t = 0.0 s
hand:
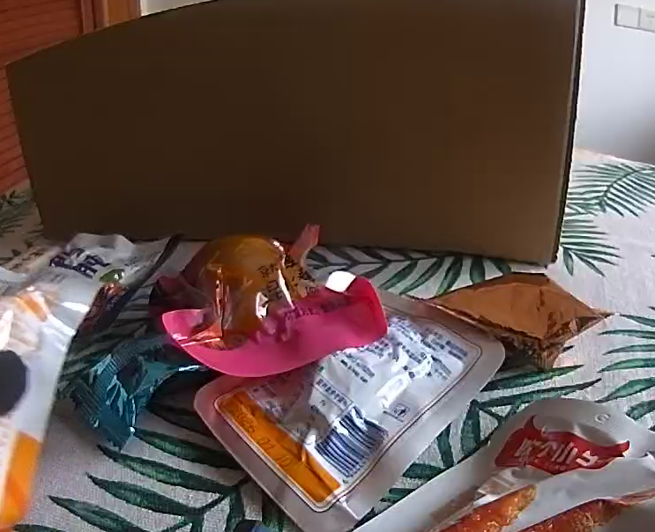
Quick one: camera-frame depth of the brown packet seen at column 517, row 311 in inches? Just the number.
6.2

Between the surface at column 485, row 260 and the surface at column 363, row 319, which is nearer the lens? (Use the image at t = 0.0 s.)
surface at column 363, row 319

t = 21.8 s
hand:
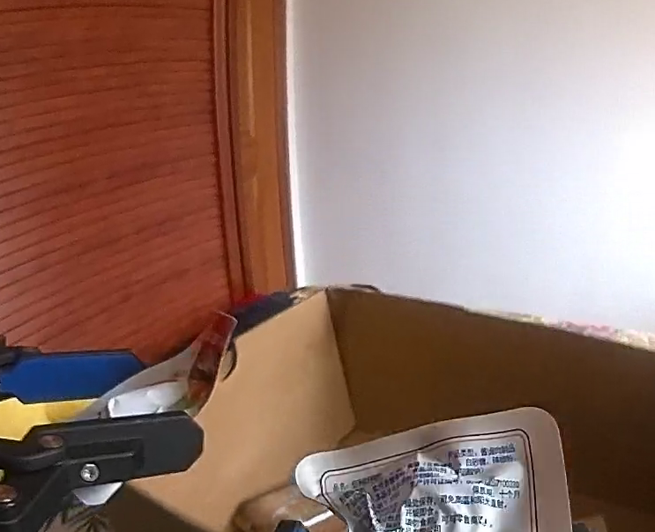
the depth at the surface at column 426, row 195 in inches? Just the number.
81.4

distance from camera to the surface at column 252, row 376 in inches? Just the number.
13.7

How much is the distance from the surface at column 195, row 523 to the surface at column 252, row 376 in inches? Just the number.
6.6

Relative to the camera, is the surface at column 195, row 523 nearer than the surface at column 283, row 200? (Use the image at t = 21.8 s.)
yes

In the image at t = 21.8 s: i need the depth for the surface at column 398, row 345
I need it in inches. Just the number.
15.3

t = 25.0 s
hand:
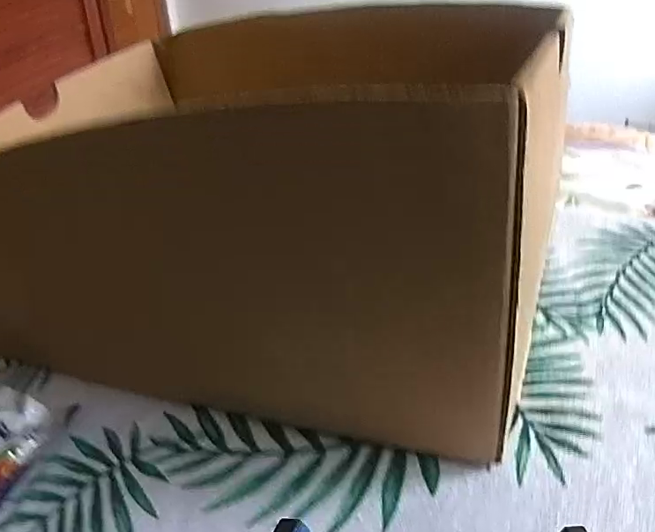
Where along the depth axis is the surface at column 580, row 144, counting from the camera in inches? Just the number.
40.4

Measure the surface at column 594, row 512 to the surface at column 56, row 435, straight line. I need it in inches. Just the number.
8.6

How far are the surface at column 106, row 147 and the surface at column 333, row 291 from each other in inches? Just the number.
3.1

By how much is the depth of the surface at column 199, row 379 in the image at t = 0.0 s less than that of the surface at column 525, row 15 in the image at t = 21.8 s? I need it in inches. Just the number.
59.2

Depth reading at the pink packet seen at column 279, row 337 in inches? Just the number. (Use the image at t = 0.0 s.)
6.1

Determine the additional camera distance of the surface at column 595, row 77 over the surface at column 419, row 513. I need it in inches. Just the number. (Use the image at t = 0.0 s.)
63.7

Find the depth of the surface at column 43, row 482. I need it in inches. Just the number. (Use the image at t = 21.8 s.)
4.2

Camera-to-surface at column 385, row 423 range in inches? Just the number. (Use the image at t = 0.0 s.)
5.4

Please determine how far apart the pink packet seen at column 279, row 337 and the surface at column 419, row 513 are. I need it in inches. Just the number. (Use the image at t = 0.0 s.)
2.6

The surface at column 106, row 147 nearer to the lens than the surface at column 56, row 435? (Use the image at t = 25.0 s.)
yes

